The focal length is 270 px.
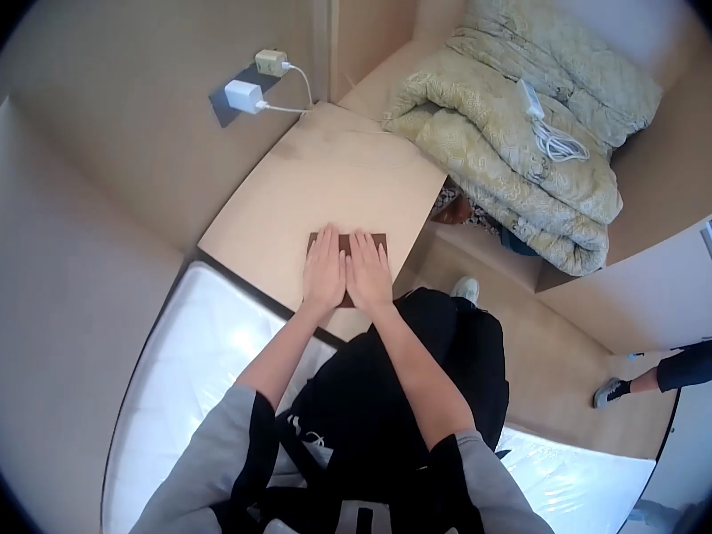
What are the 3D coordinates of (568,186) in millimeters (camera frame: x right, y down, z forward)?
(500, -187, 480)

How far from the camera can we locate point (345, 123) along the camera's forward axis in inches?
24.72

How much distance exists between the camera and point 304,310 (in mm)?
444

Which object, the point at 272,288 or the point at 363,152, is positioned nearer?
the point at 272,288

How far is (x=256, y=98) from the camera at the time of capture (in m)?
0.371

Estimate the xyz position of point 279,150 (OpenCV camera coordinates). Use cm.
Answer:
(-19.0, -28.6, 61.1)

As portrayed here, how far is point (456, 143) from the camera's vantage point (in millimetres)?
505

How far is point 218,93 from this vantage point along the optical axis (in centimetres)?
36.2

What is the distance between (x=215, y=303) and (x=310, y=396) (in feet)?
0.859

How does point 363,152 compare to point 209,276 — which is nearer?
point 209,276

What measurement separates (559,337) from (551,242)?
667mm

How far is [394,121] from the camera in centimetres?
59.1

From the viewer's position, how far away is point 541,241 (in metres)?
0.597

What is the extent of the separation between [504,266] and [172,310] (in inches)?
44.63

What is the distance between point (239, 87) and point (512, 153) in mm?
569

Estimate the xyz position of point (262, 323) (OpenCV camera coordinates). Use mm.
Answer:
(-180, 109, 498)

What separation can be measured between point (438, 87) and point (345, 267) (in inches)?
16.82

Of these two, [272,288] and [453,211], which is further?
[453,211]

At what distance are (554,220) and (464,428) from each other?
1.747ft

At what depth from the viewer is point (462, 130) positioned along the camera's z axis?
501 millimetres

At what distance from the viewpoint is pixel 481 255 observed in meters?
1.022
